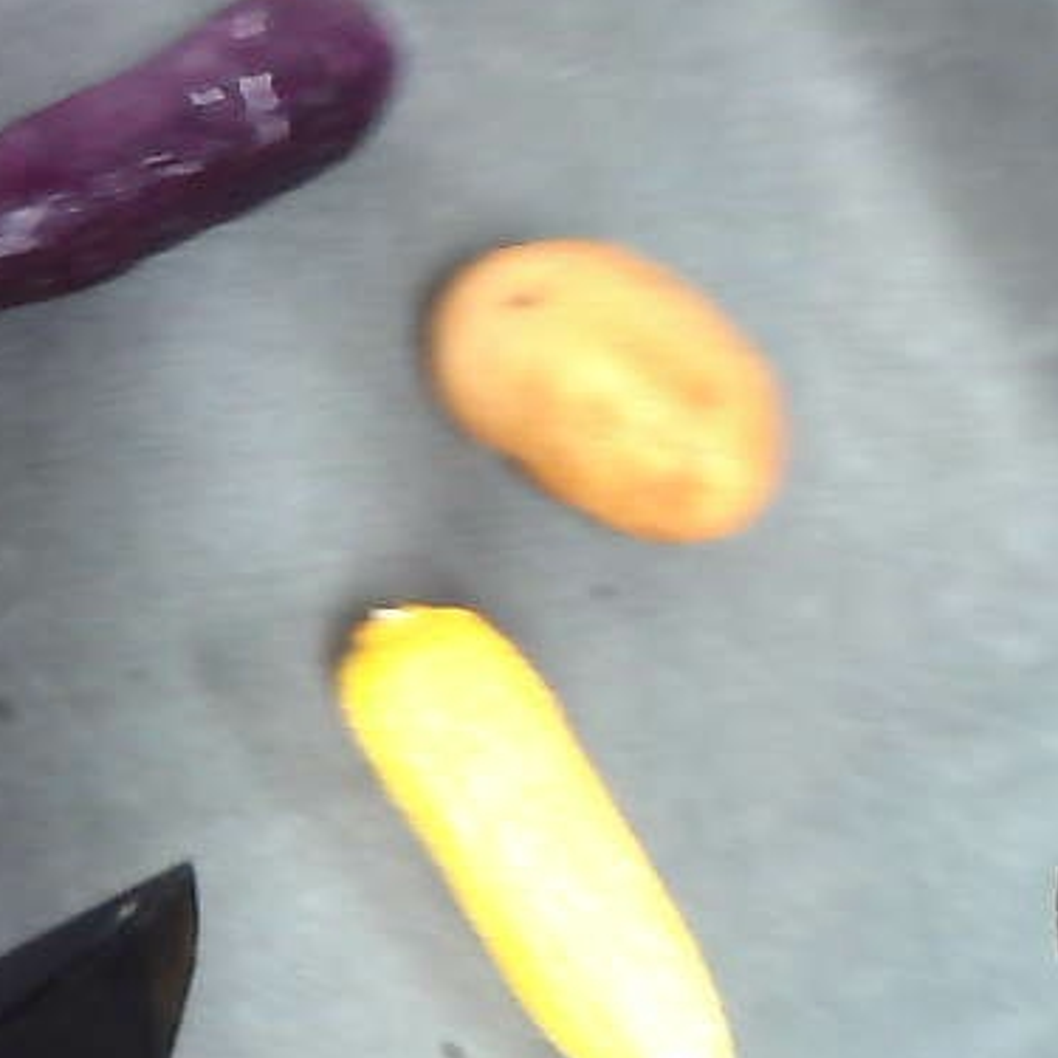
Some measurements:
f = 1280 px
Tell me if the potato at column 585, row 359 is wider than 8.6 cm. (yes/no)
No
Let me know the length of the potato at column 585, row 359. Measure in cm. Digits only.
9.4
How much distance separates the camera from the bumpy yellow vegetable (cm)? Digits only.
27.7
What's the as-the-crow-flies distance from the bumpy yellow vegetable at column 472, row 746 to the potato at column 585, row 359 (cm)? Digits only.
9.5
